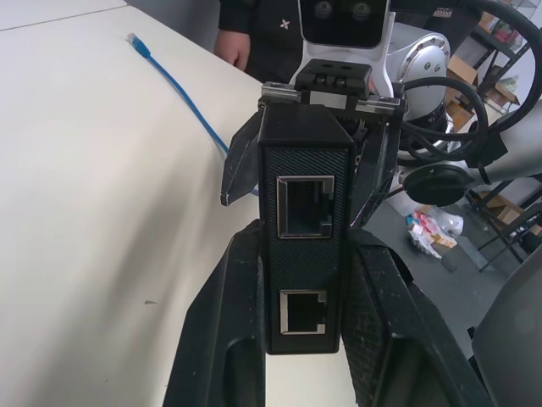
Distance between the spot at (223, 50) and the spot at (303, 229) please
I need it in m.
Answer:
About 0.827 meters.
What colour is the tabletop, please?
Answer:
White
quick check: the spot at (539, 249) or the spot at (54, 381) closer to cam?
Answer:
The spot at (54, 381).
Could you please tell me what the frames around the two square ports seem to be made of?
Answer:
They seem to be made of shiny metal.
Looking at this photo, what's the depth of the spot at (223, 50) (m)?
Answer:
About 0.803 meters.
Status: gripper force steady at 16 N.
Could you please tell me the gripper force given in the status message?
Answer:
The gripper force is 16 N.
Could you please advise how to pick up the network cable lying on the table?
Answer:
Gently, without sharply bending it
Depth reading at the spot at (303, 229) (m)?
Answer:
About 0.078 meters.
